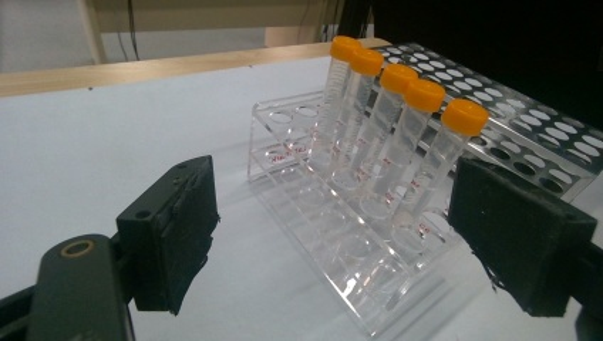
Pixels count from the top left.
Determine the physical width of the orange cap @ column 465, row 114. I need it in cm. 1.9 centimeters
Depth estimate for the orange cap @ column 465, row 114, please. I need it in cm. 15.5 centimeters
